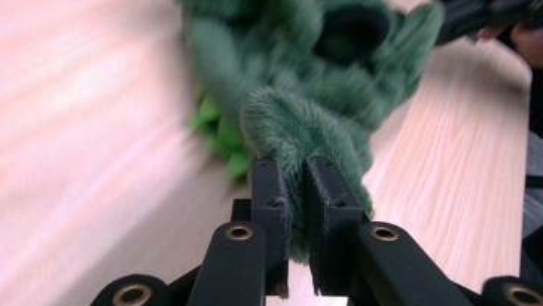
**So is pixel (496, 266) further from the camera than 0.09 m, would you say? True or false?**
True.

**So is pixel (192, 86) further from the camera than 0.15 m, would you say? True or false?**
True.

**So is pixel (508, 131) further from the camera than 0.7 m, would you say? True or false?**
False.

